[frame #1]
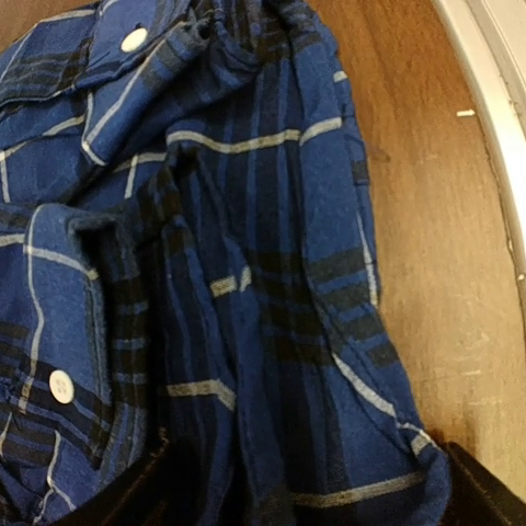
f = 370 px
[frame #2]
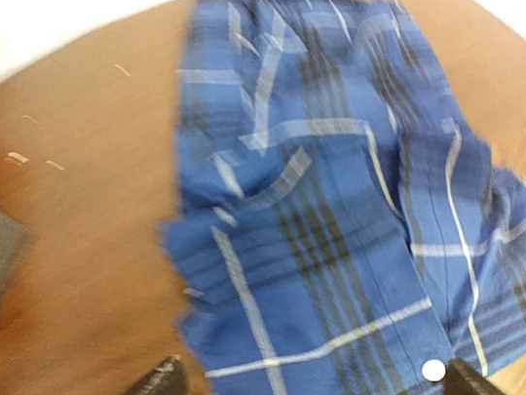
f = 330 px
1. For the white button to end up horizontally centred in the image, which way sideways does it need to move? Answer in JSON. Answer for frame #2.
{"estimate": "left"}
